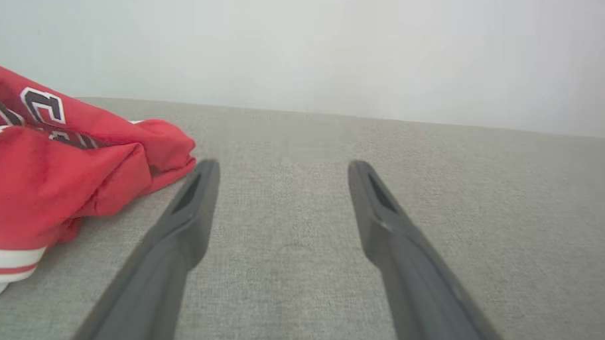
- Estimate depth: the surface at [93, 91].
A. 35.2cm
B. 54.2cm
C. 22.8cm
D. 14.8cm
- B. 54.2cm
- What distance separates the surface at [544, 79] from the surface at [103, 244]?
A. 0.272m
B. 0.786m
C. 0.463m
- B. 0.786m
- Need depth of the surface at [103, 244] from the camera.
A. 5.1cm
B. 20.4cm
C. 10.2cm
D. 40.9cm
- B. 20.4cm
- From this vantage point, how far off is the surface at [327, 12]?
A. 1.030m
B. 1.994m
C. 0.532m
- C. 0.532m
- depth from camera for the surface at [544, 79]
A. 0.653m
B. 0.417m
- A. 0.653m
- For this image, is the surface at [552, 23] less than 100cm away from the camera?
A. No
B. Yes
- B. Yes
